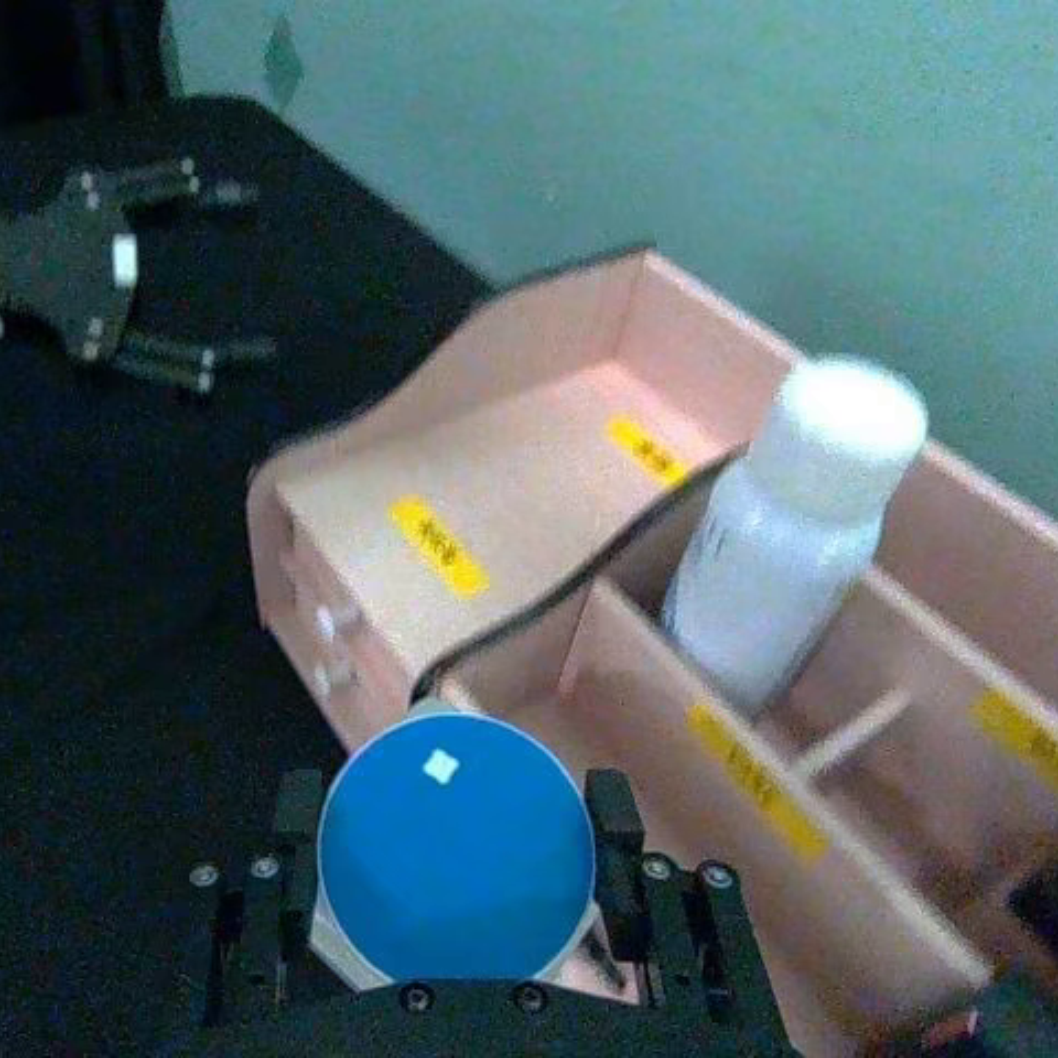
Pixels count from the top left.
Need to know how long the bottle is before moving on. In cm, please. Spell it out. ten centimetres
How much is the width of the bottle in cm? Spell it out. four centimetres
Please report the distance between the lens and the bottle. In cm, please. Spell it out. twenty-two centimetres
